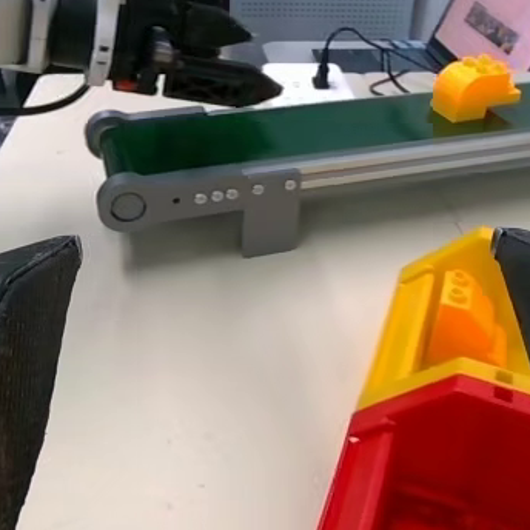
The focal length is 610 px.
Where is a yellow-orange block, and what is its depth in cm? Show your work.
Location: (473, 85)
Endpoints: (432, 107), (508, 71)
Size in the image = √((508 - 432)² + (107 - 71)²) = 84 px
Real size ≈ 6.3 cm
Distance from the camera = focal length × real size / size in the image = 610 × 6.3 / 84 = 45.8 cm
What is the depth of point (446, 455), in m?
0.253
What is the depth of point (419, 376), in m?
0.262
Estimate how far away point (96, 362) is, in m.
0.347
